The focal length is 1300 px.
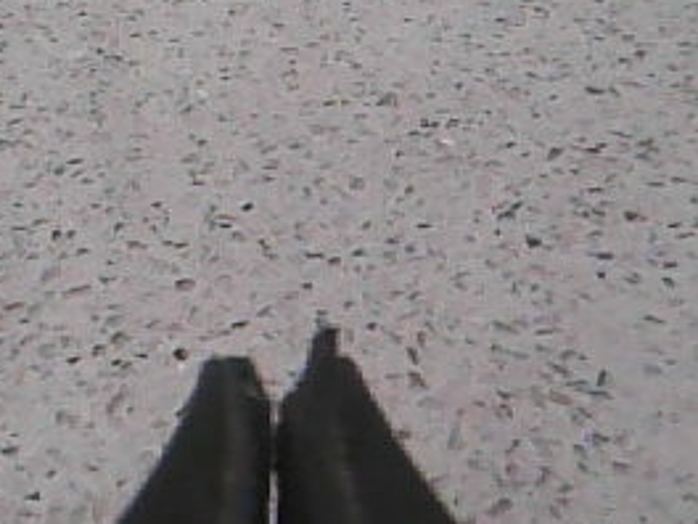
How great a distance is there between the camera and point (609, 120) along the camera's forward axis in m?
0.226

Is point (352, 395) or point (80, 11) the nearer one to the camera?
point (352, 395)

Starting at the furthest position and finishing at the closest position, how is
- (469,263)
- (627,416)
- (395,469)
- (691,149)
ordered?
(691,149) → (469,263) → (627,416) → (395,469)

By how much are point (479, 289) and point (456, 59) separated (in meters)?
0.060

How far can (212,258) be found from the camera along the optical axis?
0.198 metres

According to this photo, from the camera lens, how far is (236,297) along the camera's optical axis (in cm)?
19.2

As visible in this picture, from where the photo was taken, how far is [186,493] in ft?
0.296

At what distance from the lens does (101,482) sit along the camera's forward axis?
16.7cm

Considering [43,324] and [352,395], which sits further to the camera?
[43,324]

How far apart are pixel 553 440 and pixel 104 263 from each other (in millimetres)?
70

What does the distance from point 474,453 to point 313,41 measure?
0.098m

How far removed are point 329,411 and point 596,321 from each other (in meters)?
0.095

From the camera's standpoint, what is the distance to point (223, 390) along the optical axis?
4.15 inches

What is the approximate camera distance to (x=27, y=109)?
224 mm

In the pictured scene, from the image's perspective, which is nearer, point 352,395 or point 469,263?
point 352,395

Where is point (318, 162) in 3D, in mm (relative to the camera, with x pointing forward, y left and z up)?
(216, 5, 16)

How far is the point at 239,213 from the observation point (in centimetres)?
20.6

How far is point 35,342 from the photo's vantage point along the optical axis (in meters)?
0.184

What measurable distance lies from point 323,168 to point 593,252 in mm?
45

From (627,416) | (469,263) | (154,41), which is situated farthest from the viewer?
(154,41)

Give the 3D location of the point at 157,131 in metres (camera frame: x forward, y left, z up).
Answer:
(0.220, 0.033, 0.022)

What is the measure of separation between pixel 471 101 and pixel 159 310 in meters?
0.072

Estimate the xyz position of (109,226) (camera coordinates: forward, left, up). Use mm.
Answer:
(202, 37, 5)
